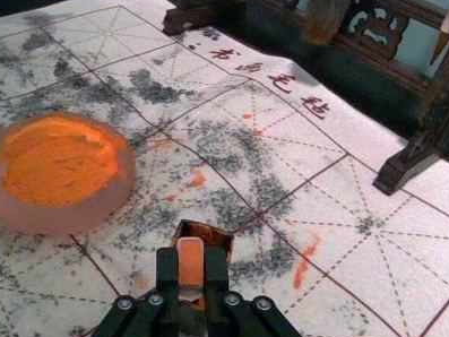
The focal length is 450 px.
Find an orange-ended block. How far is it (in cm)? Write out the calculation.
Location: (192, 265)
Edge pixels: (190, 236), (190, 301)
Apparent size = 301 − 236 = 65 px
Actual size ≈ 2.2 cm
Distance from the camera = focal length × actual size / apparent size = 450 × 2.2 / 65 = 15.2 cm
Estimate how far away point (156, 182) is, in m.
0.287
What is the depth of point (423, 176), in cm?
30.7
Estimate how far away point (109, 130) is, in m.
0.305
